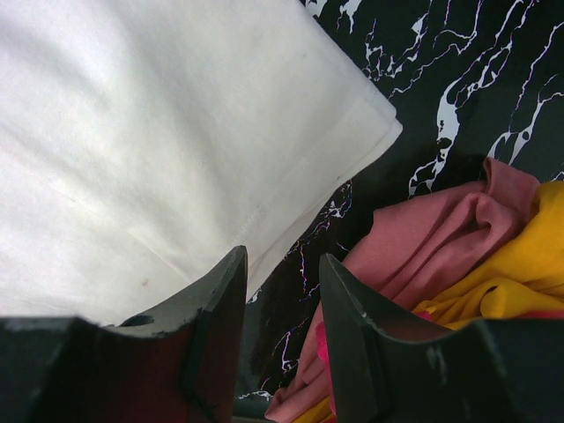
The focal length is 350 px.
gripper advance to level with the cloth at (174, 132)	0.04 m
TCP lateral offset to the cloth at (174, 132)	0.05 m to the left
